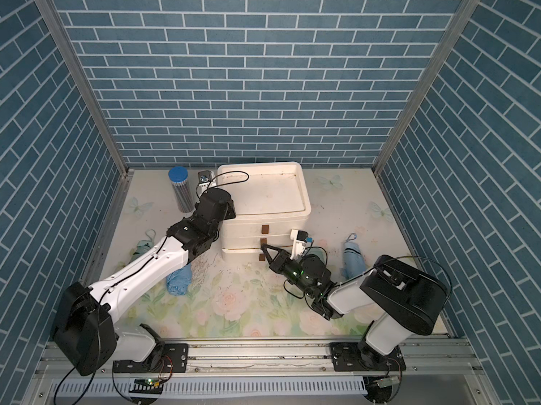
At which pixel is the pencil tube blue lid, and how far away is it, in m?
(178, 175), 0.933 m
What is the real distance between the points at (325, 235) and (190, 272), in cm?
52.0
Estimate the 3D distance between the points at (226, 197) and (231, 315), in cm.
43.5
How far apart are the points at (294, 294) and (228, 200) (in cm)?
38.5
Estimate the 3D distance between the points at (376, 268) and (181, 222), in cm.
43.0
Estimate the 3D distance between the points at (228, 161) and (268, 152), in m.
0.196
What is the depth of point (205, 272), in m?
0.921
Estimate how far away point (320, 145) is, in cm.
117.4
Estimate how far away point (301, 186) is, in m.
0.822
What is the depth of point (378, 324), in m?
0.601
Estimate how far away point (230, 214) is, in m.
0.724
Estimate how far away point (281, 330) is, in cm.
80.7
